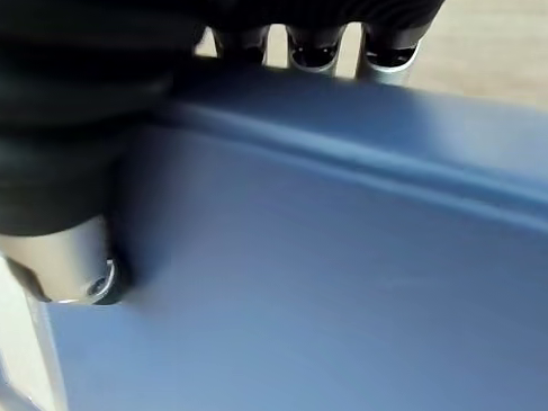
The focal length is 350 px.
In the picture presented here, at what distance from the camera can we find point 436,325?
0.067 m

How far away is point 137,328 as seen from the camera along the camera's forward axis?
10.2 cm

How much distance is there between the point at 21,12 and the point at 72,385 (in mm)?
141

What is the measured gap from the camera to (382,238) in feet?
0.207

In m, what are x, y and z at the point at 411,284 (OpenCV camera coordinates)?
(0.023, 0.014, 0.065)

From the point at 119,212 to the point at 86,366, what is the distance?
0.239 ft

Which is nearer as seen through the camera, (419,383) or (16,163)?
(16,163)

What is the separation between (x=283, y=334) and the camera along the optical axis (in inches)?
3.20

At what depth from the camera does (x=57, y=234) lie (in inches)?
2.83

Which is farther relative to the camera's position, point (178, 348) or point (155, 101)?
point (178, 348)

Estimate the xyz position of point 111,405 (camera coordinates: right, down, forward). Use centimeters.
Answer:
(-6.0, 7.5, 12.6)

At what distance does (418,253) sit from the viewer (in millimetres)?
62

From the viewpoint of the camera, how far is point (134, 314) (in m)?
0.100

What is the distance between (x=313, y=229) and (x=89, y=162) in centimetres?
4.4

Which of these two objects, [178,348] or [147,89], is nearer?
[147,89]

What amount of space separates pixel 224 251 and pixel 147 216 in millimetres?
22

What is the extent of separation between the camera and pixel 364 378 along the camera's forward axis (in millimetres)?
80
